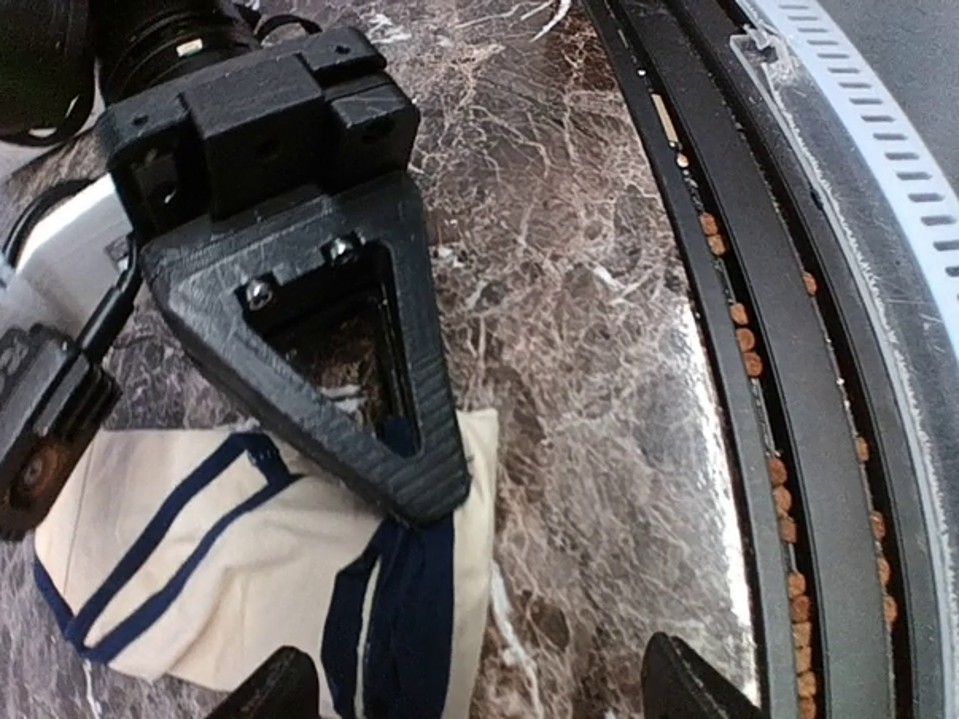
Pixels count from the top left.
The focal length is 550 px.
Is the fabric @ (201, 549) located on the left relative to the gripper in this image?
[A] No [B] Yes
[B]
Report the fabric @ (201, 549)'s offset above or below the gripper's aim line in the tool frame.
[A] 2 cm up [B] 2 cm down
[B]
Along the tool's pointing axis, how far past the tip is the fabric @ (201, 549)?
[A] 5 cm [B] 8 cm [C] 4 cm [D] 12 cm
[A]
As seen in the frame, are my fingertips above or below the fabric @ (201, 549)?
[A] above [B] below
[B]
